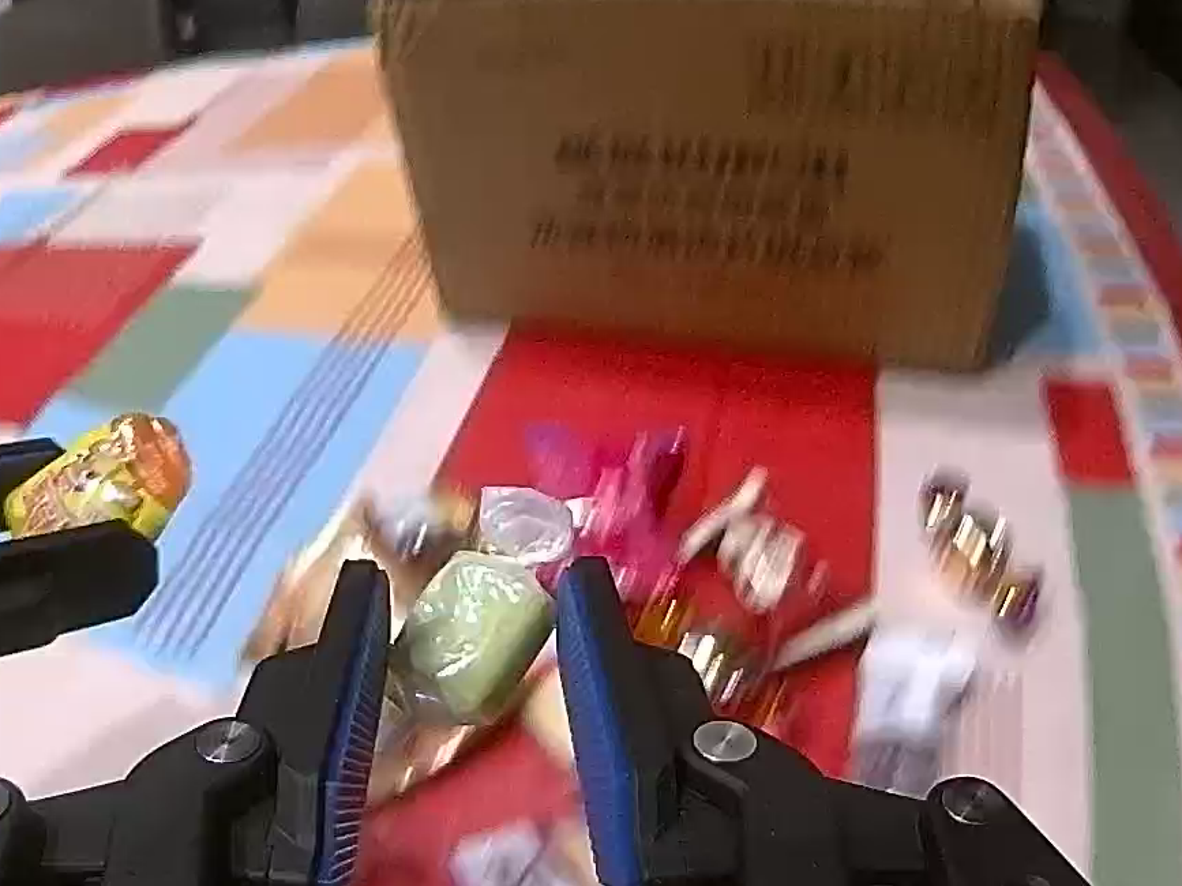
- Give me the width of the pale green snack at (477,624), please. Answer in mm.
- About 20 mm.
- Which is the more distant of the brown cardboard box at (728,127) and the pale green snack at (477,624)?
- The farther one is the brown cardboard box.
